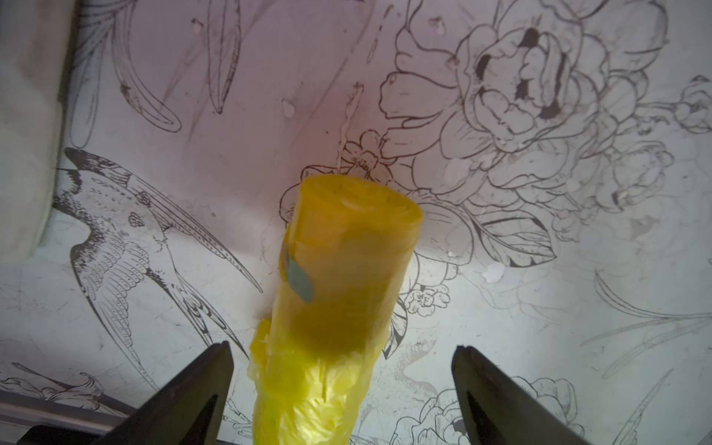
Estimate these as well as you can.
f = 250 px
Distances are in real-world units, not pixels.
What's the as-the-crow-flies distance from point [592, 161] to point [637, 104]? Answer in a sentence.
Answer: The direct distance between point [592, 161] and point [637, 104] works out to 2.5 centimeters.
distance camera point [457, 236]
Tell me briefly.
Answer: Point [457, 236] has a depth from the camera of 12.6 centimeters.
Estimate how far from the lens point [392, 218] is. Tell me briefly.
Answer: Point [392, 218] appears at a camera distance of 7.9 centimeters.
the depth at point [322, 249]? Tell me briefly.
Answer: Along the camera's viewing axis, point [322, 249] is 7.9 centimeters out.
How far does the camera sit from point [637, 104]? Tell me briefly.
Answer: By my estimate, point [637, 104] is 10.5 centimeters from the camera.
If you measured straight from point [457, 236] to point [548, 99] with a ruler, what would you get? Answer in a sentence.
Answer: Measured point to point, point [457, 236] and point [548, 99] are 6.5 centimeters apart.
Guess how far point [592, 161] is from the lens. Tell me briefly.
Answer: From the lens, point [592, 161] is about 11.3 centimeters away.
